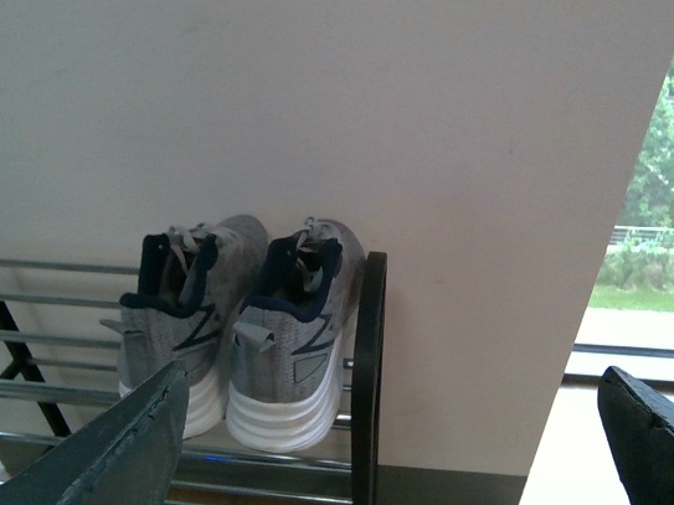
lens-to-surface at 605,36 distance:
40.5 centimeters.
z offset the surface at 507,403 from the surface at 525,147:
17.6 centimeters.
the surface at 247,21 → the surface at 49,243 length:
35.6 centimeters.
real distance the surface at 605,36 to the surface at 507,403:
44.5 centimeters.
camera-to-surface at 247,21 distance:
43.3 centimeters.
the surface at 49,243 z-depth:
58.7 centimeters.
